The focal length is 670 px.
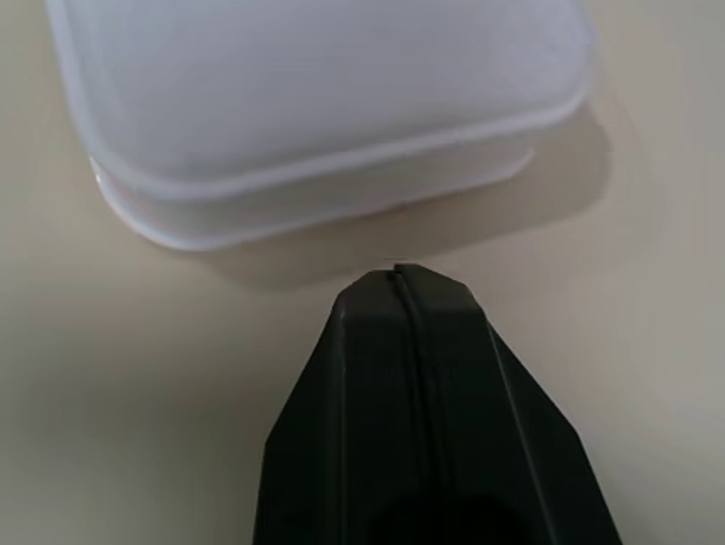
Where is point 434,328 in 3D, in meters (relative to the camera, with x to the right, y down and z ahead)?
(0.007, 0.006, 0.070)

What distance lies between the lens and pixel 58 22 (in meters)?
0.085

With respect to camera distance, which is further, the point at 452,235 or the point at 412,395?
the point at 452,235

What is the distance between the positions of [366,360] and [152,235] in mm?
48

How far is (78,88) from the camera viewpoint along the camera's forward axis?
0.083 metres

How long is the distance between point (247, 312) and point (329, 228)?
1.9 cm

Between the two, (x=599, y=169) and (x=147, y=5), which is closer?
(x=147, y=5)

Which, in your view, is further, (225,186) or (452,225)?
(452,225)

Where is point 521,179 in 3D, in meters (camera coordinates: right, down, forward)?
(0.028, -0.016, 0.117)

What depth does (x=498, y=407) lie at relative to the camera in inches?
2.51

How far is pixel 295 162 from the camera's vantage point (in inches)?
3.24

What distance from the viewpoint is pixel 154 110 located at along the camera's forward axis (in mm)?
81

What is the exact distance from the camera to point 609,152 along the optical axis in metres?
0.123

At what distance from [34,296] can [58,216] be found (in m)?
0.013

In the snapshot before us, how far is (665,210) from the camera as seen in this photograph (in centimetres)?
12.1

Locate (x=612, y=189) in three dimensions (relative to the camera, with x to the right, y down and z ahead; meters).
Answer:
(0.045, -0.015, 0.121)

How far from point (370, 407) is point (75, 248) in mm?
62

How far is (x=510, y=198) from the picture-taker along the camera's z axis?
116mm

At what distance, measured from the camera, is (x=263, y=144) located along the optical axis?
0.082 m

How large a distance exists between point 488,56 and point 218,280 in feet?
0.171

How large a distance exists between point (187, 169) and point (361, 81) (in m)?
0.026
